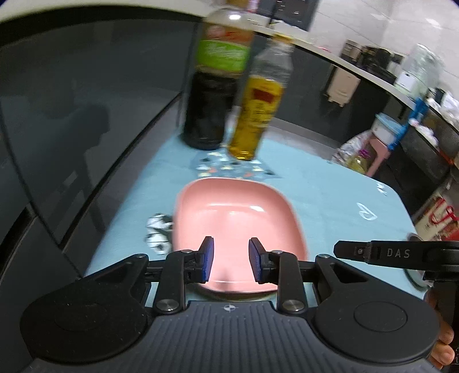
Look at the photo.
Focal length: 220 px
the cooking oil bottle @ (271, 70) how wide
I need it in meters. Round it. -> Approx. 0.05 meters.
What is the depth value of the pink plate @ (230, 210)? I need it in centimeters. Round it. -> Approx. 26 centimeters.
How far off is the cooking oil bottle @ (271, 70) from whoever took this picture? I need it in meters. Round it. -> Approx. 0.26 meters.
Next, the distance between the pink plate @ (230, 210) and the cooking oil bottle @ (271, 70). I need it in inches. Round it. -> Approx. 8 inches.
